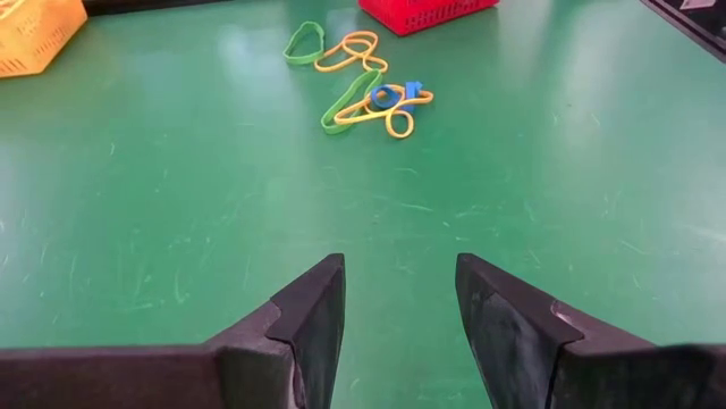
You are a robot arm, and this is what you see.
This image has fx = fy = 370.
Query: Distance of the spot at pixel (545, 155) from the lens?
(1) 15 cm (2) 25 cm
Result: 2
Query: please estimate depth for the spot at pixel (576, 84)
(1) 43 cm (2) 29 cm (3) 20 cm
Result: 2
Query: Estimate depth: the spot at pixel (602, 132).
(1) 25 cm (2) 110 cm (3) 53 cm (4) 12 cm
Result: 1
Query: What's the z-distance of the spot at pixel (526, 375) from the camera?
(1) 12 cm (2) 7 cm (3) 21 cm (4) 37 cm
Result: 2
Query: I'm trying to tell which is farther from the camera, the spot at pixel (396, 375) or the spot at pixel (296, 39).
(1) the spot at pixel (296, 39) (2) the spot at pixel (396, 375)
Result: 1
